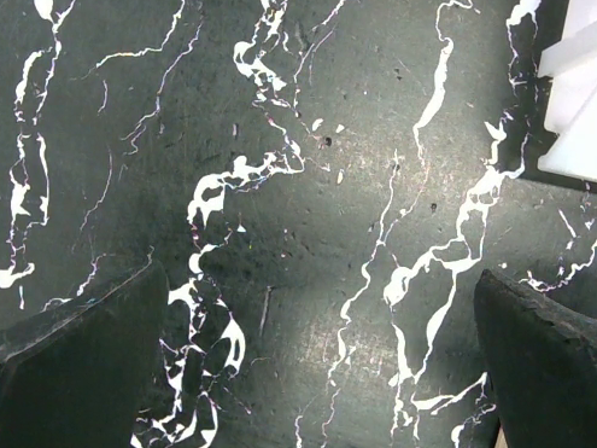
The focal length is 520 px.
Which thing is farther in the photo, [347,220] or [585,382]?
[347,220]

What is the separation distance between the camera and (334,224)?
0.874ft

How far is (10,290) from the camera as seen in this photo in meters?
0.263

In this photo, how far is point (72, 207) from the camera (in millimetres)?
262

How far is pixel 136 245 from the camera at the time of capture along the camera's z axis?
0.264 m

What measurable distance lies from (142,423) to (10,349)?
199mm

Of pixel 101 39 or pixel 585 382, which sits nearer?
pixel 585 382

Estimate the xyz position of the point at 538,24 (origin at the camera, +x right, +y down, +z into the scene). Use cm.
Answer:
(12.6, -10.5, 26.5)

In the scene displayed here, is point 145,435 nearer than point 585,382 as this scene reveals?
No

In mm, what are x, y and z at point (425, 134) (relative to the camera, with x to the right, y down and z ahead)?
(66, -46, 266)

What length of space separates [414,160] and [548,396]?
0.180 metres

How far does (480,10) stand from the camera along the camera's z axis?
26.4cm

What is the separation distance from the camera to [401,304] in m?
0.269

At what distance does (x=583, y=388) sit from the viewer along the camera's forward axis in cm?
8.5

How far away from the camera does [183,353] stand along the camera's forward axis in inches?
10.51

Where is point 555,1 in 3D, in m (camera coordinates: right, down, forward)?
(0.135, -0.117, 0.264)

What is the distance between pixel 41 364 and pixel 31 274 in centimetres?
19.6

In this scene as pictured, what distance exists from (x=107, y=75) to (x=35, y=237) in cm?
8.7

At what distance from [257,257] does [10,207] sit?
0.405 feet

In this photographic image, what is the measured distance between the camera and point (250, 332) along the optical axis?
0.878 ft

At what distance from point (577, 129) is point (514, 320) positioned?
138 millimetres
